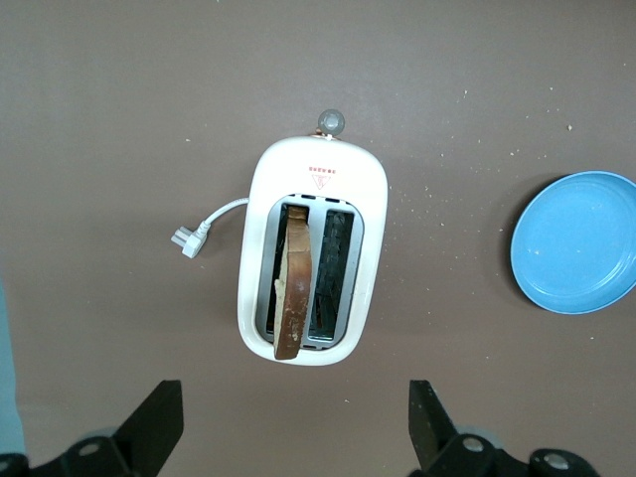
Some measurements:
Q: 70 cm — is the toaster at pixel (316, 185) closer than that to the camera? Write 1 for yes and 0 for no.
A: 1
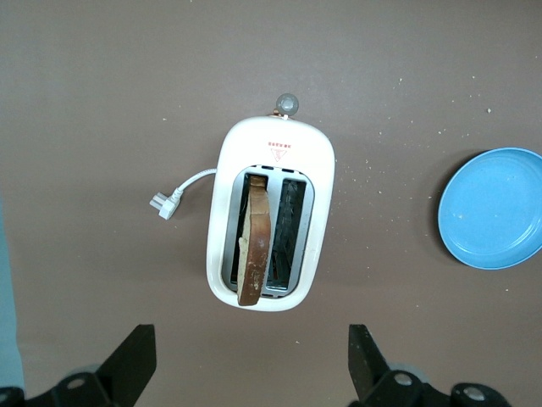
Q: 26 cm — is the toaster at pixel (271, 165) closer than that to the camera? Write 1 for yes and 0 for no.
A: 0
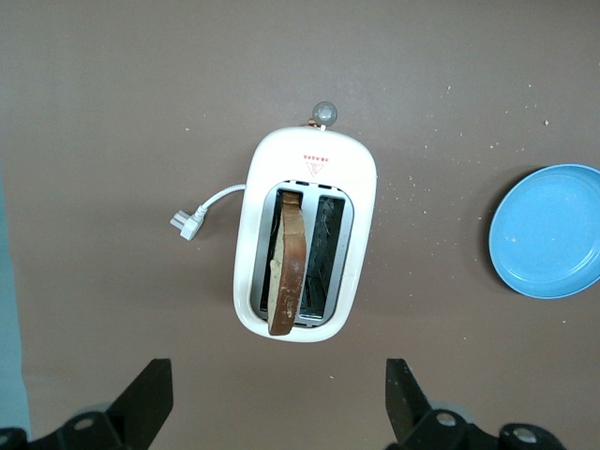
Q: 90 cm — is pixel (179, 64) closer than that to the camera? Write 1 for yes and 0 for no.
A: 1
